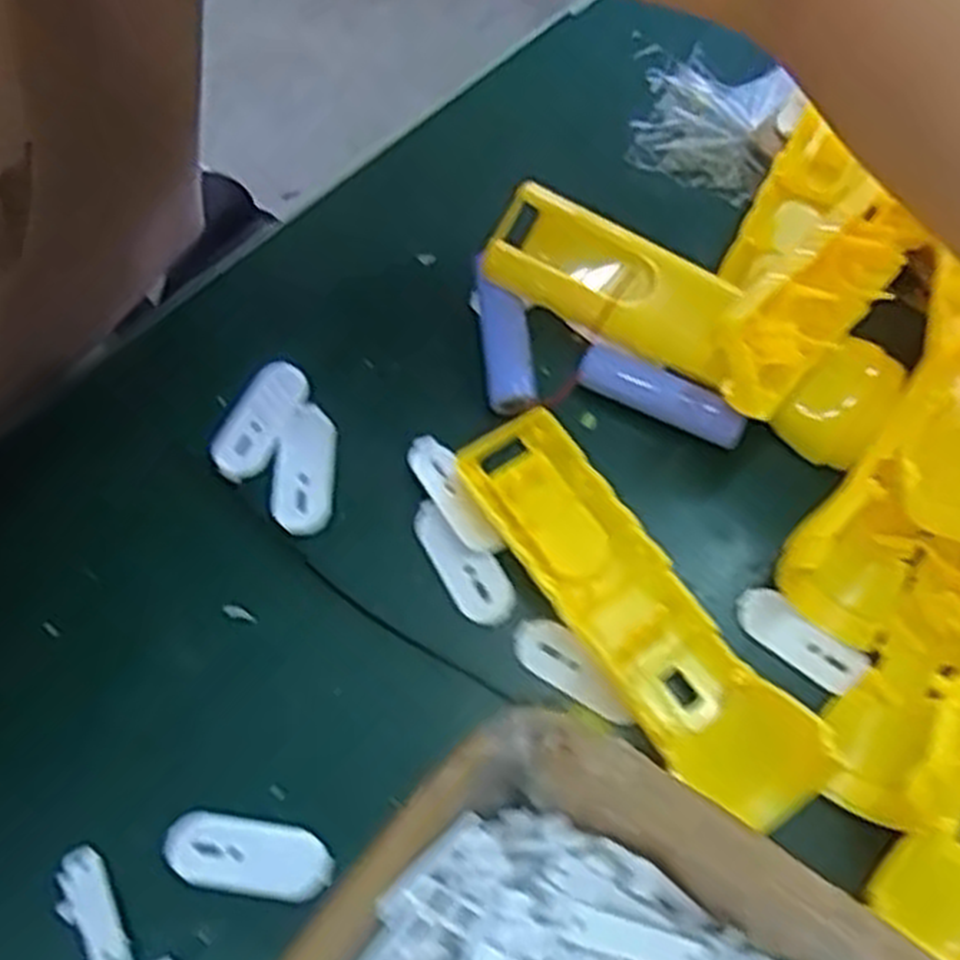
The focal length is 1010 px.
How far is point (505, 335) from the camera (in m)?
0.39
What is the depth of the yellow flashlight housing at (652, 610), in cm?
35.2
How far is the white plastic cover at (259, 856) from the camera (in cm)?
32.4
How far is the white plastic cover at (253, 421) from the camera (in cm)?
39.1
